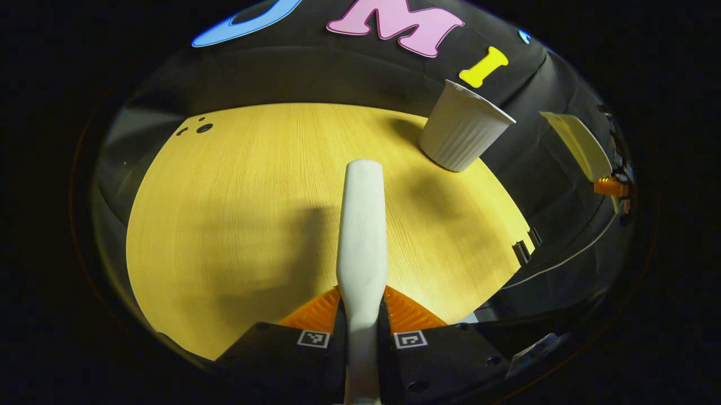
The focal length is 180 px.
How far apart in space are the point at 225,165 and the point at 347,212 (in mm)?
272

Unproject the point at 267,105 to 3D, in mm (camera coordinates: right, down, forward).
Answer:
(-271, -333, 396)

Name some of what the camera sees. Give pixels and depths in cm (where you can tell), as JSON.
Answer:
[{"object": "raised dustpan", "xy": [580, 146]}, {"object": "white broom", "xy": [361, 225], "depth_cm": 12.3}, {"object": "bin", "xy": [462, 138], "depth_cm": 34.2}, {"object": "small dark clip", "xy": [523, 250]}, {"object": "round yellow wooden table", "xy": [253, 208], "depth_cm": 22.1}]

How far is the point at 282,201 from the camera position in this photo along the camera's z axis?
240 millimetres

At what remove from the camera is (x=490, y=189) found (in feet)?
1.43

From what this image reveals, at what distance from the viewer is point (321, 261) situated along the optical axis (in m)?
0.21

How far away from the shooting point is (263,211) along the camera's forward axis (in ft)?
0.73

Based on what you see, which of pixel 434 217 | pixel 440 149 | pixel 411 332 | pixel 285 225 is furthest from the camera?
pixel 440 149

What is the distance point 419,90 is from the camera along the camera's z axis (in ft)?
1.56

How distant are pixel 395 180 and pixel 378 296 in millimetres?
264

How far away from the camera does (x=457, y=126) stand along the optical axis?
33.1cm

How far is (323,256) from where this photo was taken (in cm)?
21.1

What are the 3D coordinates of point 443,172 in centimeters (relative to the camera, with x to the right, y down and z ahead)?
(20.2, -9.3, 40.1)

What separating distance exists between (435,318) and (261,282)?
183mm

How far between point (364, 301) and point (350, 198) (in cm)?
8.4

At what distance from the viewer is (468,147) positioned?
35.0 cm

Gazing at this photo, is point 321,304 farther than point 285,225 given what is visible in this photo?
No

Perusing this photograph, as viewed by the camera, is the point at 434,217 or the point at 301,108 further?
the point at 301,108
